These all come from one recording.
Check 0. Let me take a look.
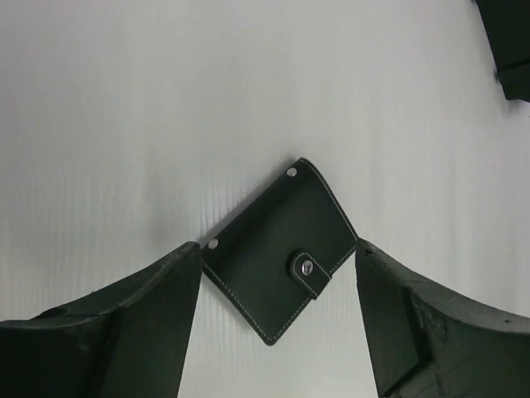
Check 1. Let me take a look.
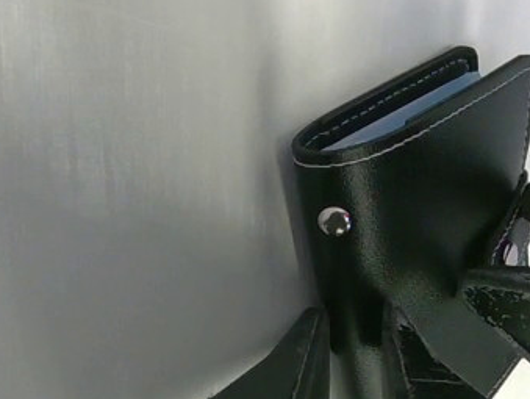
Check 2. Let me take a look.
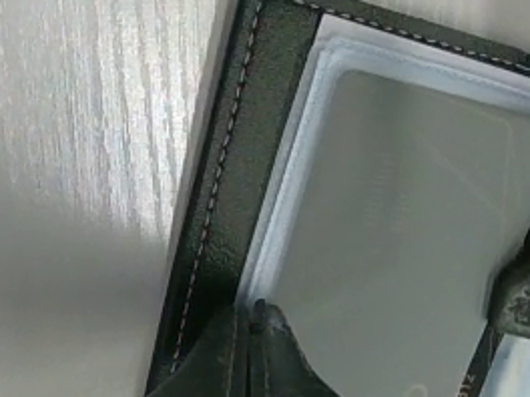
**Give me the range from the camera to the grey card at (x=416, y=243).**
15.9 centimetres.

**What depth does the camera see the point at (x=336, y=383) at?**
16.3 centimetres.

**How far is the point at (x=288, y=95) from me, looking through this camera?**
14.1 centimetres.

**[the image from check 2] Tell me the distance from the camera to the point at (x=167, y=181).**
13.9 centimetres.

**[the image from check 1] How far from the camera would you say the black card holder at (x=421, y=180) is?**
13.7 centimetres.

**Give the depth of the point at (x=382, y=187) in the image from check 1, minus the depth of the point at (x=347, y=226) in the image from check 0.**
-12.6 centimetres.

